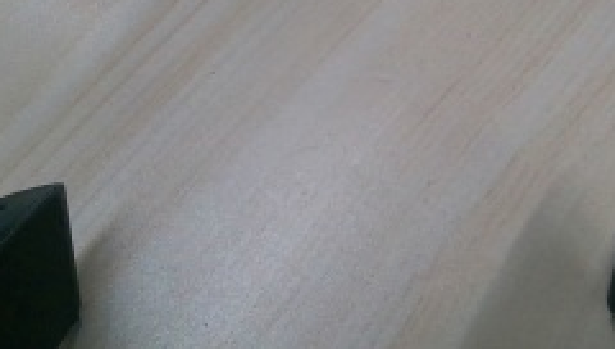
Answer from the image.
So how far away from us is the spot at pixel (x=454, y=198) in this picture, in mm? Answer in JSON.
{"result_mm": 130}
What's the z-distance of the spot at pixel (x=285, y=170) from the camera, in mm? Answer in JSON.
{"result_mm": 132}
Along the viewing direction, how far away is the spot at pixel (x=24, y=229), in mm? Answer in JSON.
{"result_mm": 77}
